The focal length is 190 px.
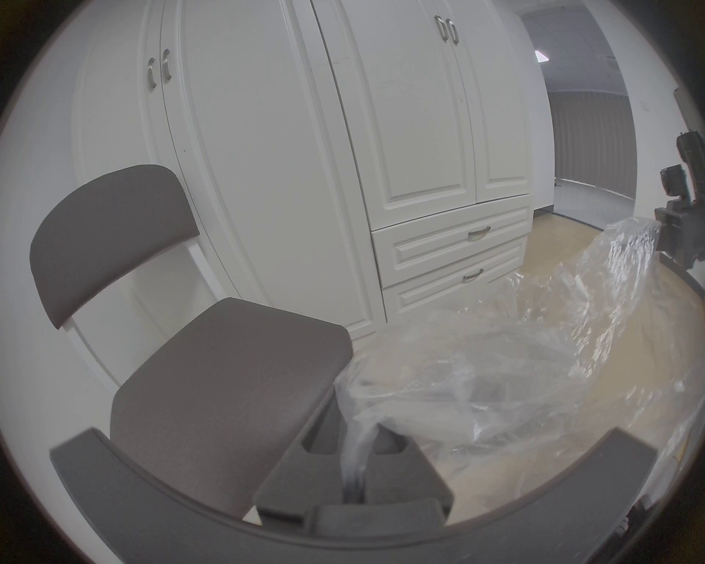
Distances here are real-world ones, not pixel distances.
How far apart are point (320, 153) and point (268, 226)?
0.696ft

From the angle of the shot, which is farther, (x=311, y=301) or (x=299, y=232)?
(x=311, y=301)

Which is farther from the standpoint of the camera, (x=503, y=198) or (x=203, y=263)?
(x=503, y=198)

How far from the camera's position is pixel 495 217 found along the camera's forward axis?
1.907ft

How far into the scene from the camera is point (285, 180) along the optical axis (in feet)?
1.281

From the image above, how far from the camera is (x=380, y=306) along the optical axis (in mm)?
634

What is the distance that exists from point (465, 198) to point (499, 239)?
266 mm

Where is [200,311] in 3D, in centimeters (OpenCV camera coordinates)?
(-44.7, 8.5, 46.9)

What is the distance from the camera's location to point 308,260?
49.6cm

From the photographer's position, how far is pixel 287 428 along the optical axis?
0.134 meters

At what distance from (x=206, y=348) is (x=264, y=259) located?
0.272 metres

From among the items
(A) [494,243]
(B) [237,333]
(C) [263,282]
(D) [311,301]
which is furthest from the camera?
(A) [494,243]

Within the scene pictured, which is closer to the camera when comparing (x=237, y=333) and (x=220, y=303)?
(x=237, y=333)

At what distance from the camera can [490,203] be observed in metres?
0.550

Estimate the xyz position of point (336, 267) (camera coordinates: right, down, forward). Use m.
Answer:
(-0.042, -0.041, 0.527)

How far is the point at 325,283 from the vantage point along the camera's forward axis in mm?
540

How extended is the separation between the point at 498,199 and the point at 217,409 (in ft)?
2.992

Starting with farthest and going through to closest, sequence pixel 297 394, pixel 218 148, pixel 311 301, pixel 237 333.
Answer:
pixel 311 301
pixel 218 148
pixel 237 333
pixel 297 394

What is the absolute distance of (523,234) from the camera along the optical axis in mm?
673

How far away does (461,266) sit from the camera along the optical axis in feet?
2.133

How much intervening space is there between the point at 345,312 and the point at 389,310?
0.517ft

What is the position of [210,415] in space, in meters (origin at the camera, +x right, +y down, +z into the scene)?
(-0.150, 0.140, 0.146)

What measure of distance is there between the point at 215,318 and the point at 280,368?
23.3cm
